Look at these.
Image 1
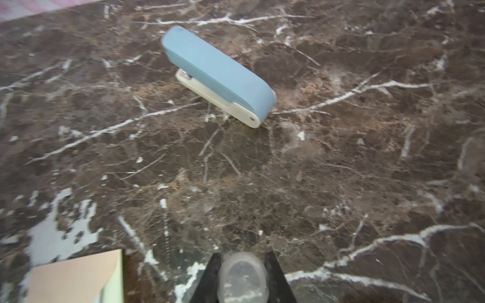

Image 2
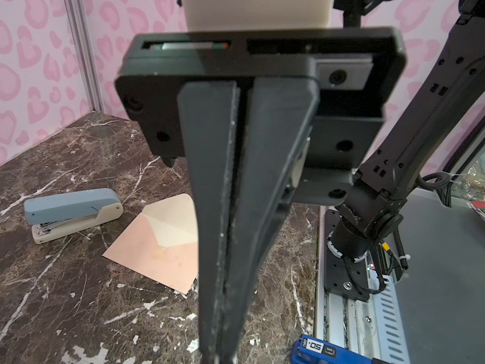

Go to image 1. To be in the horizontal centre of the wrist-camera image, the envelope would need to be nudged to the right.
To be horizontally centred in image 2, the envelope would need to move right.
